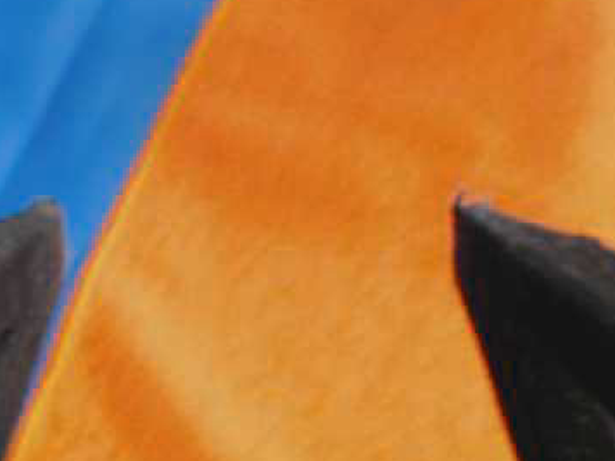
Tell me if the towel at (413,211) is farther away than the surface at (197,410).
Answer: yes
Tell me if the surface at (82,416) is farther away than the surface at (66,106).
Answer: no
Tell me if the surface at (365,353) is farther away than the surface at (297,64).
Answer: no
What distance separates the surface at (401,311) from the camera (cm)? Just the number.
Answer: 33.2
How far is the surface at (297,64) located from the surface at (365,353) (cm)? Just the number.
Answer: 10.8
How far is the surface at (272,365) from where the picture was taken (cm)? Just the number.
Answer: 31.6
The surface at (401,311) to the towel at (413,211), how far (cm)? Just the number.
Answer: 3.6
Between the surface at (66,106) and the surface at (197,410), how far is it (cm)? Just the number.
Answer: 11.3
